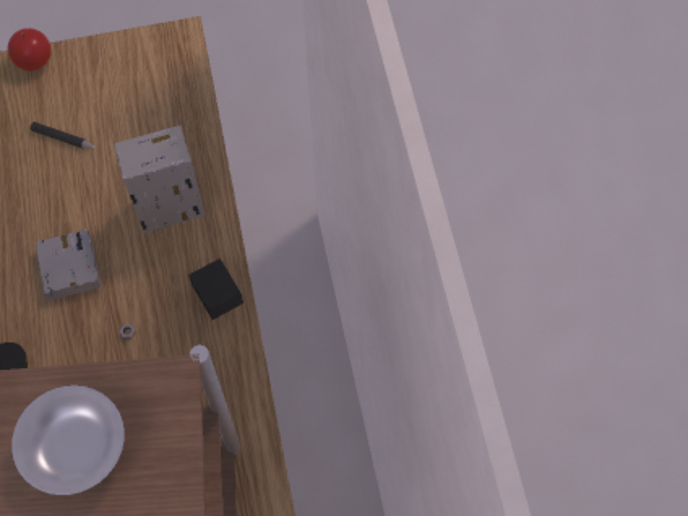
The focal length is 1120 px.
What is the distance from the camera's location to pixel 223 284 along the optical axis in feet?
5.226

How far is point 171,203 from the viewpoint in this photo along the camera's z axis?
5.312ft

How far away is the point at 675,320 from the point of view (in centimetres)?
245.8

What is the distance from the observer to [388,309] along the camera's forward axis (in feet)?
4.838

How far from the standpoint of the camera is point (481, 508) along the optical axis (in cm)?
102.7
